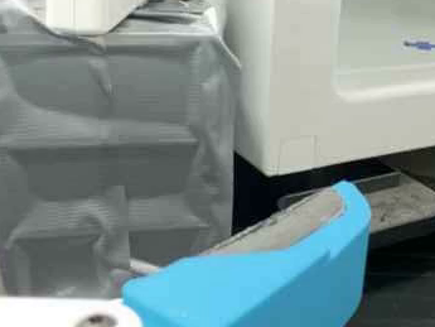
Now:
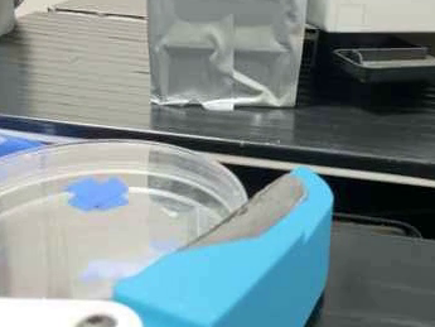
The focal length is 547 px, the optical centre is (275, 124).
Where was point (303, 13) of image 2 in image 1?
[229, 171]
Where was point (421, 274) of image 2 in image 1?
out of view
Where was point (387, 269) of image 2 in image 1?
out of view
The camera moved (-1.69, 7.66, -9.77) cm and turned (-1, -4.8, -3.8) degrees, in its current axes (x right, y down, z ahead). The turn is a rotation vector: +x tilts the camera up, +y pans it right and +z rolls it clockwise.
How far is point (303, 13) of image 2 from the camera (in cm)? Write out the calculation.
Same point in image 1: (229, 171)
Lens distortion: small
With the camera's turn undone = (229, 171) rotated by (1, 4.8, 3.8) degrees = (272, 160)
Parallax in y = 160 - 13 = 147 px
Pixels from centre = 160 - 124 = 36 px
Depth = (focal length * move down - pixels from centre * move ahead) / parallax = (547 * 7.66 - 36 * (-9.77)) / 147 = (4190.02 - (-351.72)) / 147 = 4541.74 / 147 = 30.9 cm
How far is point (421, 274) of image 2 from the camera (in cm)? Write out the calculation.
Same point in image 1: out of view, so can't triangulate
Estimated depth: about 17.5 cm
